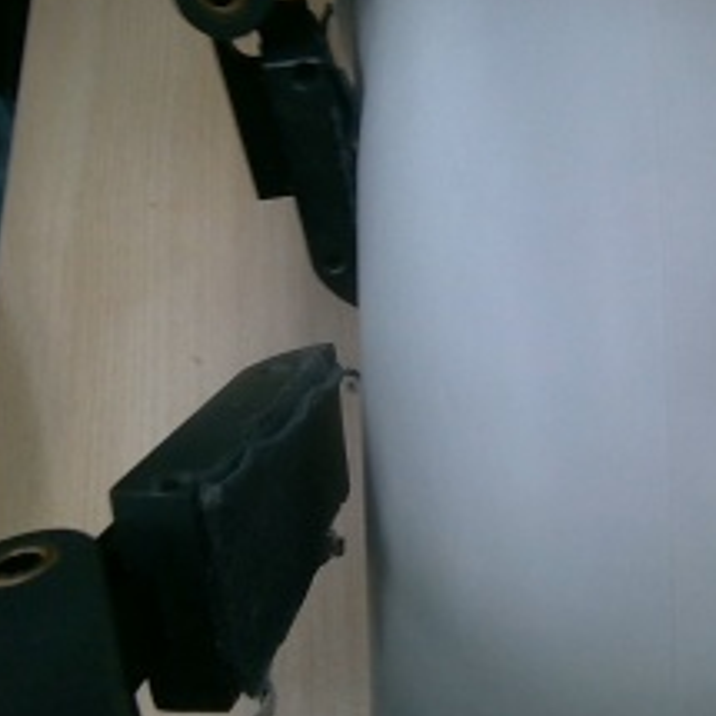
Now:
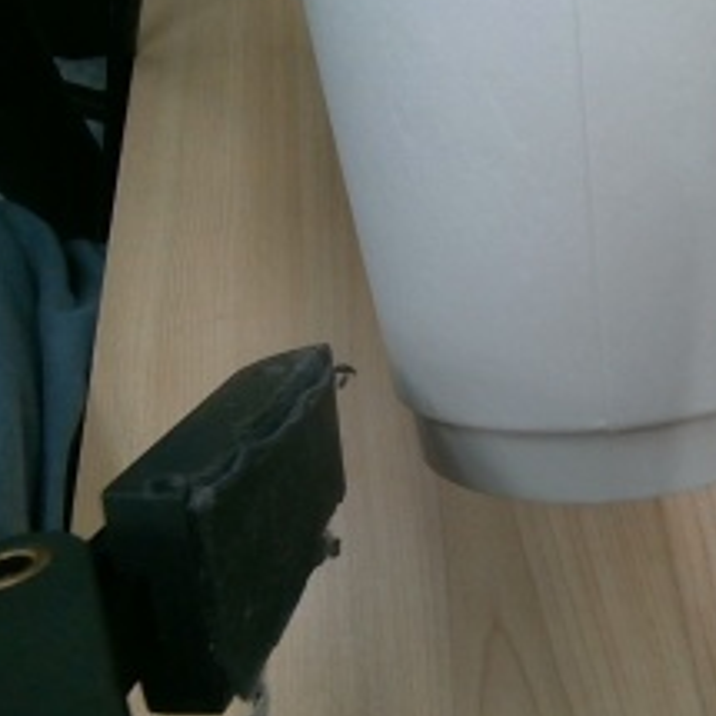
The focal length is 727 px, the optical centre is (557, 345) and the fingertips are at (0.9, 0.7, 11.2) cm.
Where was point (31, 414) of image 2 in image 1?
out of view
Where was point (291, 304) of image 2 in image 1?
[238, 201]
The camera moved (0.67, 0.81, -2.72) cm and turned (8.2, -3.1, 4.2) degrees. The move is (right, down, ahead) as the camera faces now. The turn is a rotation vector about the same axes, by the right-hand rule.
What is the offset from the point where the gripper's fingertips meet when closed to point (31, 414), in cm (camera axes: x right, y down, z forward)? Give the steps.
Match in image 1: out of view, so can't triangulate
Depth by eye ≈ 22.4 cm
Right of the camera ≈ -16.4 cm
Down from the camera ≈ 2.2 cm
Offset = (right, down, depth) - fingertips = (-16.4, 2.2, 22.4) - (0.9, 0.7, 11.2) = (-17.3, 1.5, 11.2) cm
Between the fingers? no
